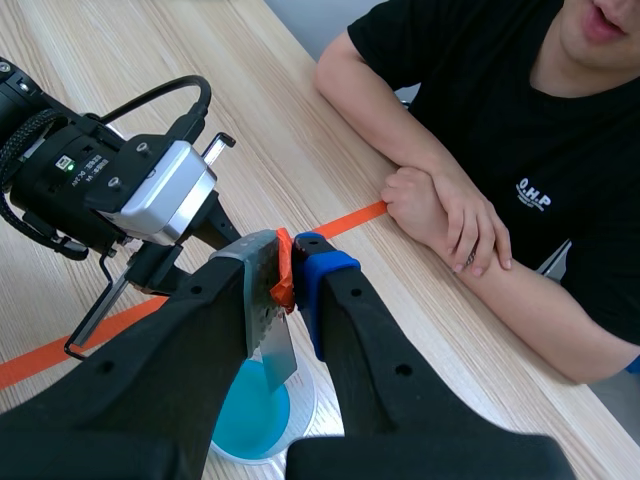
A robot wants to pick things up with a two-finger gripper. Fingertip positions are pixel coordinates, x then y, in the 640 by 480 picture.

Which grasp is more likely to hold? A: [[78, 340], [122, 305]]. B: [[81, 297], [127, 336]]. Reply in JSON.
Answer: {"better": "B", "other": "too_narrow"}

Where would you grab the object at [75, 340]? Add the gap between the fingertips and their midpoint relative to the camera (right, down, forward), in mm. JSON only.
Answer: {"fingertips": [[79, 309], [123, 335]], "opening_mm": 32, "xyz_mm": [-141, 53, 244]}

